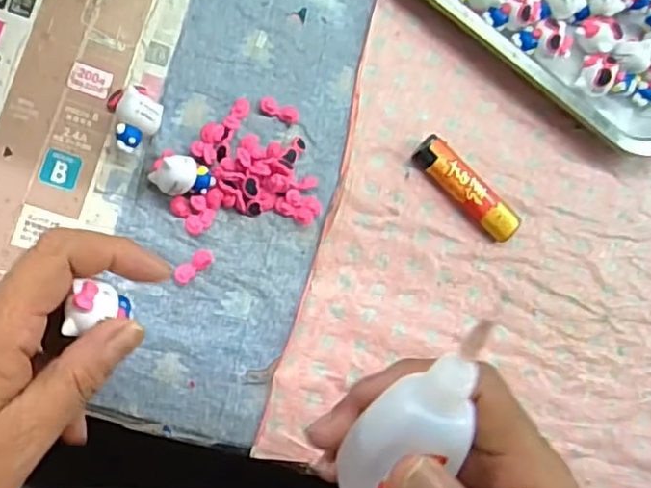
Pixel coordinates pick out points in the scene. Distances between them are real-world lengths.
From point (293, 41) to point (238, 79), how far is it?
0.142ft

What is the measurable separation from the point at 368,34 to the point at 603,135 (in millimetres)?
165

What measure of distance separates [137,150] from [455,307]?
8.56 inches

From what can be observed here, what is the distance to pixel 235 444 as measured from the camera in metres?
0.349

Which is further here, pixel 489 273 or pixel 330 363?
pixel 489 273

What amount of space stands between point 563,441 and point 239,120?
285mm

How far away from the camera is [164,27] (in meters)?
0.372

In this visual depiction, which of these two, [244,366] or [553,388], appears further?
[553,388]

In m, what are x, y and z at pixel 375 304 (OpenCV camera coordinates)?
(0.029, 0.037, 0.387)

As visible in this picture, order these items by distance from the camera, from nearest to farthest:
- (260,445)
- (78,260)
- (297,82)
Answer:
(78,260), (260,445), (297,82)

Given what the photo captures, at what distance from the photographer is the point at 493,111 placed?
430 mm

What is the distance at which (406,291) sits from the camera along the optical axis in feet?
1.303

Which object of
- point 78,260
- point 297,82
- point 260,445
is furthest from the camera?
point 297,82

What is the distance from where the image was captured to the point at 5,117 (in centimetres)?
33.6

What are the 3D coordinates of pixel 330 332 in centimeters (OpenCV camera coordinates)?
(0.3, 5.3, 37.6)

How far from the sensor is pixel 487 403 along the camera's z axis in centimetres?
25.1

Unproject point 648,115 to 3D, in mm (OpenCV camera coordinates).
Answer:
(214, -85, 454)

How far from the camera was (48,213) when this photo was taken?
0.336 metres

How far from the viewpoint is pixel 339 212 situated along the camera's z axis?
0.386 meters

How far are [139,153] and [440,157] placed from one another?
183 millimetres

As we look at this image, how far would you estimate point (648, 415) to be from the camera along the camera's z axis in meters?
0.435

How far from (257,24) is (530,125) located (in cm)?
19.1
